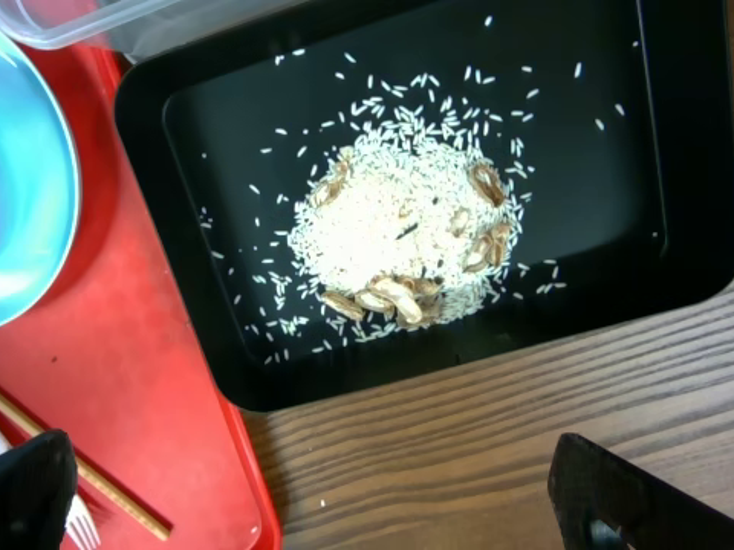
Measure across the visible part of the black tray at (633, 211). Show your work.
True size ~ 26.9 cm
Edge pixels: (163, 240), (730, 93)
Size in pixels = sqrt((730 - 163)**2 + (240 - 93)**2) = 586 px
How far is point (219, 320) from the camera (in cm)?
28.5
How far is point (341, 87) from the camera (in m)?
0.259
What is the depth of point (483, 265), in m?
0.274
